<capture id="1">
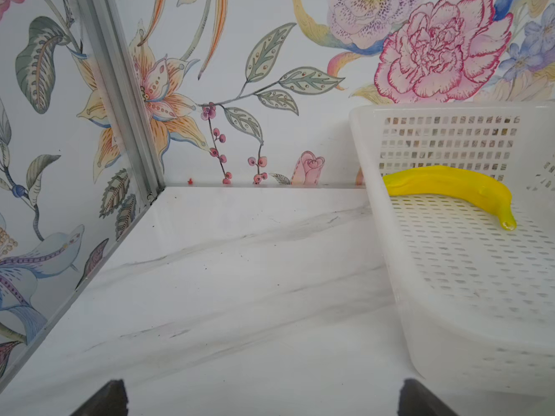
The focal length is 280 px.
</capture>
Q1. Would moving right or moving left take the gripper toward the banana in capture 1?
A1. Right.

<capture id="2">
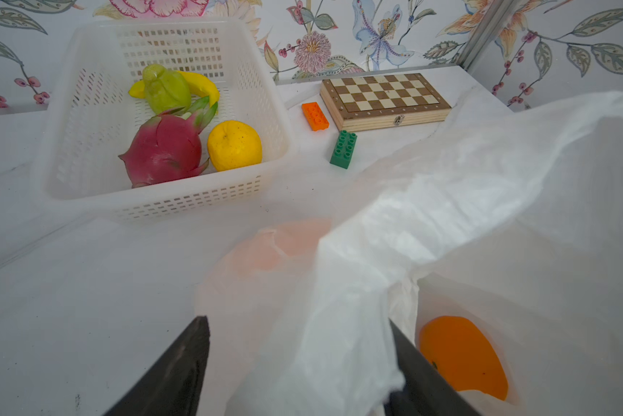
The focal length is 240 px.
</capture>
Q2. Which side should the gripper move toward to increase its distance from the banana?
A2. Right.

